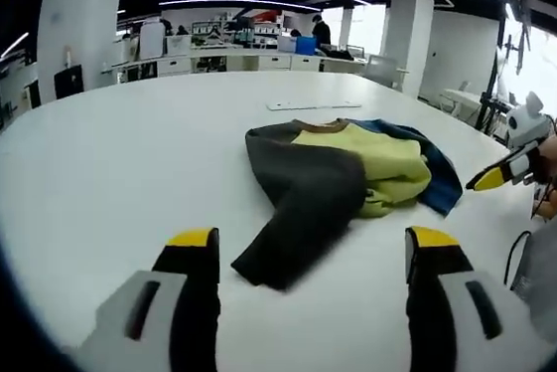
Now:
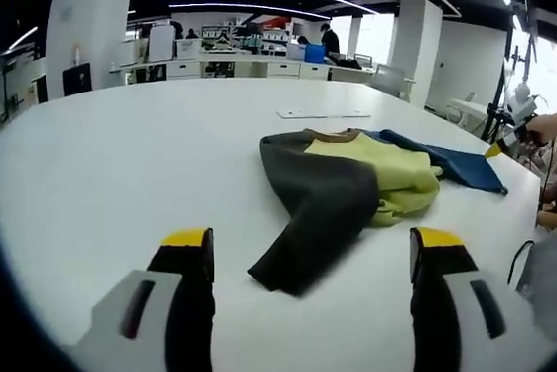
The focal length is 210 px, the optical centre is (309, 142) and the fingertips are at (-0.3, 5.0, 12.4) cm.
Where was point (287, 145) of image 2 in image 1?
[274, 137]
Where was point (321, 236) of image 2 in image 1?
[306, 228]
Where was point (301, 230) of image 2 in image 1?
[286, 222]
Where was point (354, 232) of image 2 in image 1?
[343, 223]
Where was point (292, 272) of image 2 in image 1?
[277, 265]
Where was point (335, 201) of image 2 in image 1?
[320, 191]
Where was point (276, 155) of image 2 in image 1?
[262, 147]
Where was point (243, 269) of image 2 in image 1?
[228, 263]
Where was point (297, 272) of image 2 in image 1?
[282, 265]
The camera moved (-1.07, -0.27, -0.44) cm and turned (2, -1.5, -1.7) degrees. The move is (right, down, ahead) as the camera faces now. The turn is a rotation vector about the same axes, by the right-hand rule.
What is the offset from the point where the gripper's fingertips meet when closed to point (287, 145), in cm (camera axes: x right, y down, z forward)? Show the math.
Same point in image 1: (274, 137)
Lens distortion: small
Without the rotation = (274, 137) rotated by (-2, 1.5, 1.7) degrees = (280, 143)
Disparity in x = 280 - 287 = -7 px, too small to triangulate
Depth: about 37.0 cm
Right of the camera = (x - centre x) * depth / focal length = (287 - 309) * 37.0 / 210 = -3.9 cm
Down from the camera = (y - centre y) * depth / focal length = (145 - 142) * 37.0 / 210 = 0.5 cm
From the fingertips = (right, down, depth) - fingertips = (-3.9, 0.5, 37.0) - (-0.3, 5.0, 12.4) = (-3.6, -4.5, 24.6) cm
Would the fingertips close on that exact spot? no
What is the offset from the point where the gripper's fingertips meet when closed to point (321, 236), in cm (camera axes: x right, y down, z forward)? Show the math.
Same point in image 1: (306, 228)
Lens distortion: too large to triangulate
Depth: about 17.2 cm
Right of the camera: about 1.0 cm
Down from the camera: about 8.3 cm
From the fingertips = (right, down, depth) - fingertips = (1.0, 8.3, 17.2) - (-0.3, 5.0, 12.4) = (1.3, 3.3, 4.8) cm
Would the fingertips close on that exact spot? no
